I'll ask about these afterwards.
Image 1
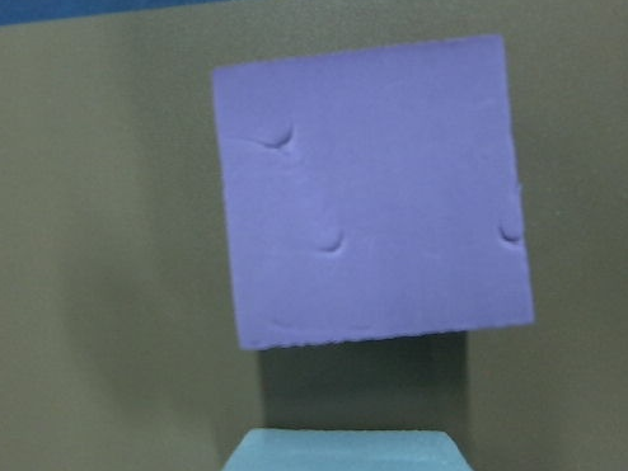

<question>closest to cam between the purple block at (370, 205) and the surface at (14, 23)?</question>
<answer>The purple block at (370, 205).</answer>
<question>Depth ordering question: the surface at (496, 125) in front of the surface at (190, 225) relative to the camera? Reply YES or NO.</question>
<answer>YES.</answer>
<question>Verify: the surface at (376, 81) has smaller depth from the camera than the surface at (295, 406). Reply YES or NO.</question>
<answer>YES.</answer>
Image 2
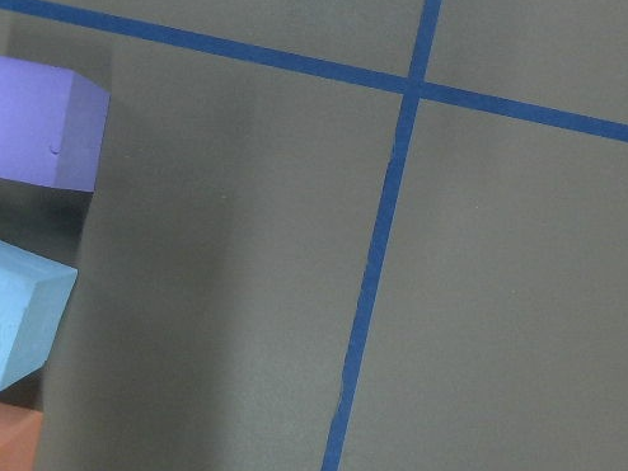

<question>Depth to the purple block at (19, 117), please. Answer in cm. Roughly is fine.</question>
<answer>29 cm.</answer>
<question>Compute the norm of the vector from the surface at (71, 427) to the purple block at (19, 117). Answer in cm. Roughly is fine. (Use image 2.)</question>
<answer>19 cm.</answer>
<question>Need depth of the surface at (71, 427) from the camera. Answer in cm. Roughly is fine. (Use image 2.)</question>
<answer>36 cm.</answer>
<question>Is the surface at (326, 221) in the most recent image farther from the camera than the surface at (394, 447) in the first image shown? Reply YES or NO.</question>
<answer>YES.</answer>
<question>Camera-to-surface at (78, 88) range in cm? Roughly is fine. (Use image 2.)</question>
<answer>30 cm.</answer>
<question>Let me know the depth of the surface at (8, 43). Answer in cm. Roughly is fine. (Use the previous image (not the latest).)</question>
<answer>18 cm.</answer>
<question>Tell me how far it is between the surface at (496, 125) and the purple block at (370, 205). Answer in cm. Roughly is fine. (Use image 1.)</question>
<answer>3 cm.</answer>
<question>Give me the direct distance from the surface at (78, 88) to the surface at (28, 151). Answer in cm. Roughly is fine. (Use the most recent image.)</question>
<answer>4 cm.</answer>
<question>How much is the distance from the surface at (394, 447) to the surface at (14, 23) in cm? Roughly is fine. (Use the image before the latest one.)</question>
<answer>17 cm.</answer>
